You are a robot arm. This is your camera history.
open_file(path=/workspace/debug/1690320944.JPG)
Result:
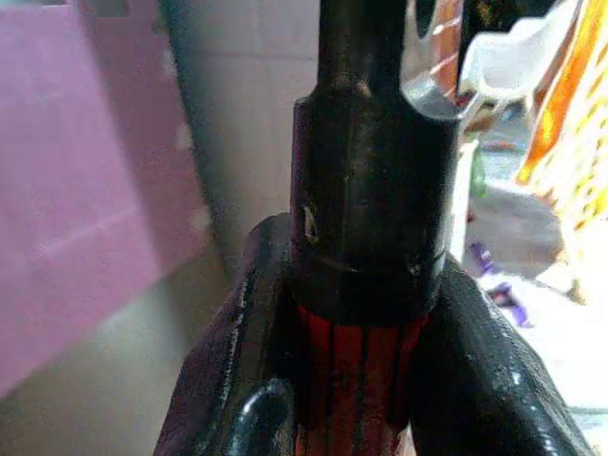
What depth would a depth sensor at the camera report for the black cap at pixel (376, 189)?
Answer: 5.6 centimeters
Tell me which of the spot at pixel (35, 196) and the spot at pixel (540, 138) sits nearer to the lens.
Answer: The spot at pixel (35, 196)
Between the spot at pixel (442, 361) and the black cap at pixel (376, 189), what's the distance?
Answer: 2.6 centimeters
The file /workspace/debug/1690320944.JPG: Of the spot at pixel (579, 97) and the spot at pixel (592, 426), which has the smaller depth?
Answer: The spot at pixel (592, 426)
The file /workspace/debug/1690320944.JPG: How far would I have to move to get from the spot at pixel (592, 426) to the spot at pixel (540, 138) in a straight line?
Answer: 68.4 centimeters
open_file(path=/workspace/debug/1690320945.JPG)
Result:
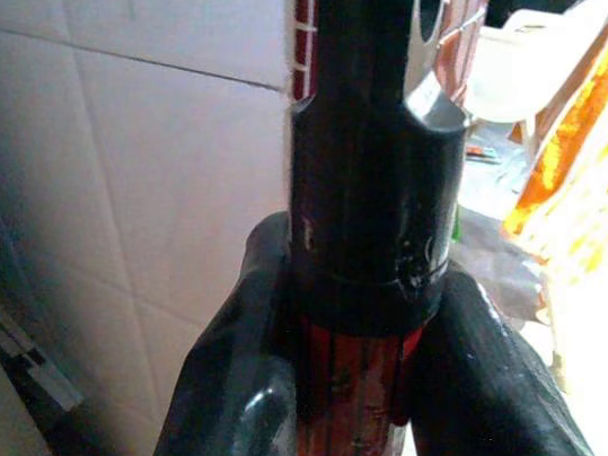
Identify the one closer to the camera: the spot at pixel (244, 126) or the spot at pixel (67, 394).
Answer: The spot at pixel (244, 126)
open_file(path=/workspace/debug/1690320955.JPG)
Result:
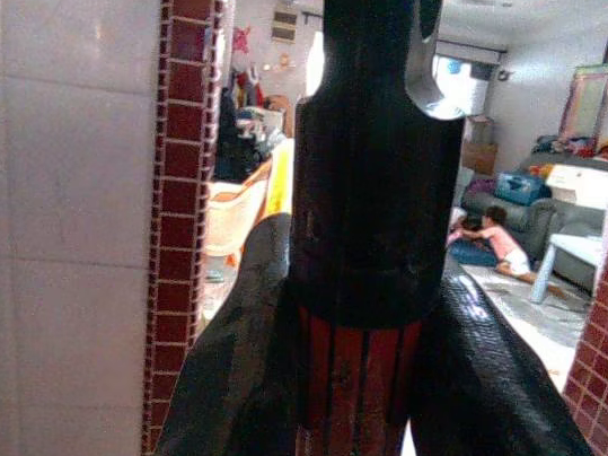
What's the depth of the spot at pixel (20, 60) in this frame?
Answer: 58.1 centimeters
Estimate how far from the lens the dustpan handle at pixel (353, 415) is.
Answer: 7.3 centimeters
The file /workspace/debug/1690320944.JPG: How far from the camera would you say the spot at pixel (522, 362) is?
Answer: 5.9 centimeters
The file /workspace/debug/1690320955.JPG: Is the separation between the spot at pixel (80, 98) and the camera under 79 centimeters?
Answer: Yes
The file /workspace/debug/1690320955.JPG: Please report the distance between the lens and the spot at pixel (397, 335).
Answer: 6.5 centimeters
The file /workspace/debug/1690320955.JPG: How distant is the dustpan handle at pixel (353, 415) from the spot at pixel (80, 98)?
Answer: 63.4 centimeters
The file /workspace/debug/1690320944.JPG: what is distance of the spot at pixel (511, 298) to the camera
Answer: 127.3 centimeters
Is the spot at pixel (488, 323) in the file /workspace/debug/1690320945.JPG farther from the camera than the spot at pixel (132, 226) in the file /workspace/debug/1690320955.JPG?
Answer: No
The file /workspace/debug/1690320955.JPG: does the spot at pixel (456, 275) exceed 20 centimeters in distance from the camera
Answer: No
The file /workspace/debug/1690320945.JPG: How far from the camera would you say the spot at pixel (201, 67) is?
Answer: 27.2 centimeters
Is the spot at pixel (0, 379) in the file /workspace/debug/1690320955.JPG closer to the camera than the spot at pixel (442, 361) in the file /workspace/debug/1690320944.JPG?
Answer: No
